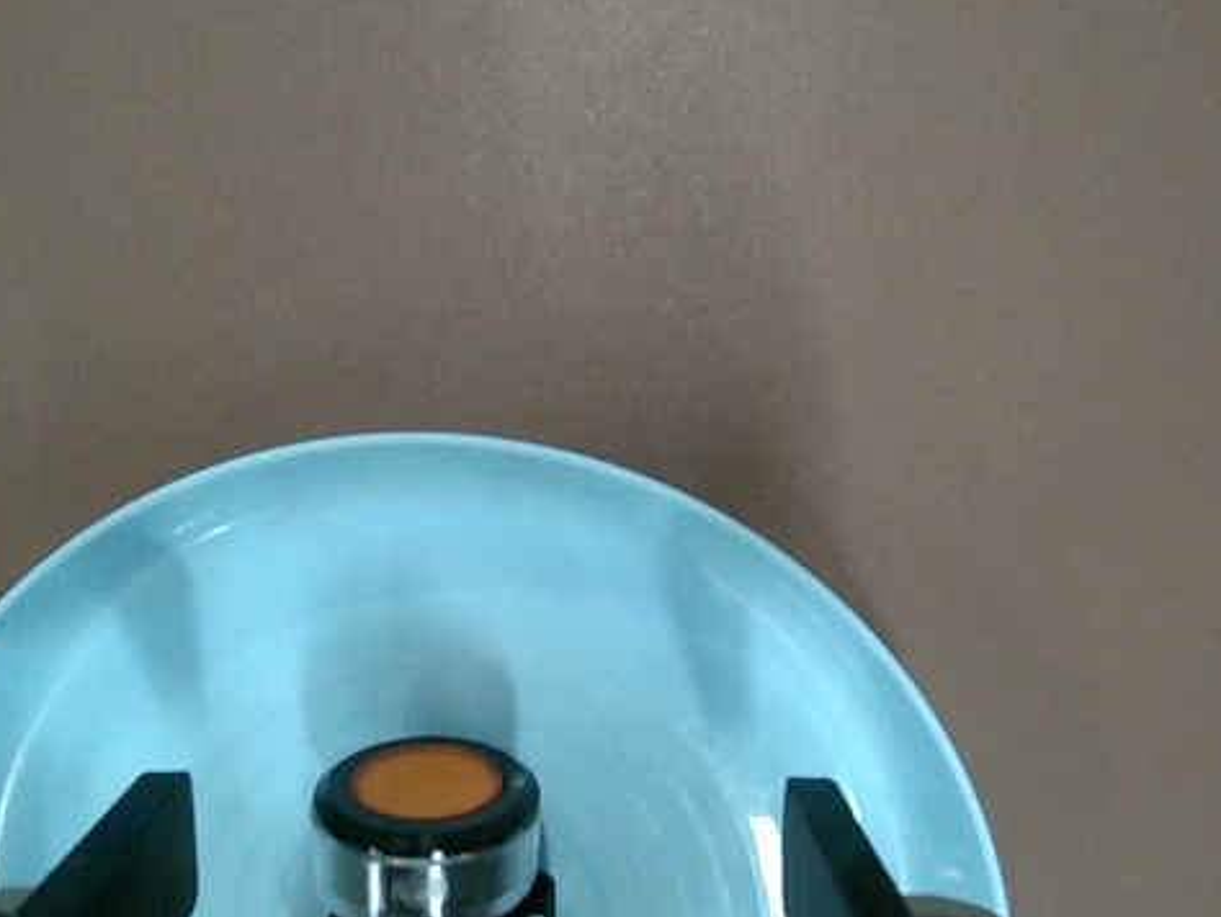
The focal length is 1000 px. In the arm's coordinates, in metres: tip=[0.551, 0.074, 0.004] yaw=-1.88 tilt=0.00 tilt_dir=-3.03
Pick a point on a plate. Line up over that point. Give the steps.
Plate: pixel (495, 560)
Spot straight below the gripper: (489, 831)
Offset right in the image ≈ 0.002 m
Offset up in the image ≈ 0.044 m
Image right, in the arm's axes = (cos(yaw), sin(yaw)) = (cos(-1.88), sin(-1.88)) = (-0.304, -0.953)
Image up, in the arm's axes = (-sin(yaw), cos(yaw)) = (0.953, -0.304)
Move = offset right × image right + offset up × image up = 0.002 × (-0.304, -0.953) + 0.044 × (0.953, -0.304) = (0.041, -0.015) m
Target = tip + move = (0.551, 0.074) + (0.041, -0.015) = (0.592, 0.059) m
Distance to move = √(0.041² + (-0.015)²) = 0.044 m
Lined up to begin with (within 0.02 m)? 0.044 ≥ 0.02, so no
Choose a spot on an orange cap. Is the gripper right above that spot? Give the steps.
Orange cap: pixel (428, 792)
Spot straight below the gripper: (489, 831)
Offset right in the image ≈ -0.008 m
Offset up in the image ≈ 0.011 m
Image right, in the arm's axes = (cos(yaw), sin(yaw)) = (cos(-1.88), sin(-1.88)) = (-0.304, -0.953)
Image up, in the arm's axes = (-sin(yaw), cos(yaw)) = (0.953, -0.304)
Move = offset right × image right + offset up × image up = -0.008 × (-0.304, -0.953) + 0.011 × (0.953, -0.304) = (0.013, 0.004) m
Target = tip + move = (0.551, 0.074) + (0.013, 0.004) = (0.564, 0.078) m
Distance to move = √(0.013² + 0.004²) = 0.014 m
Lined up (within 0.02 m)? 0.014 < 0.02, so yes
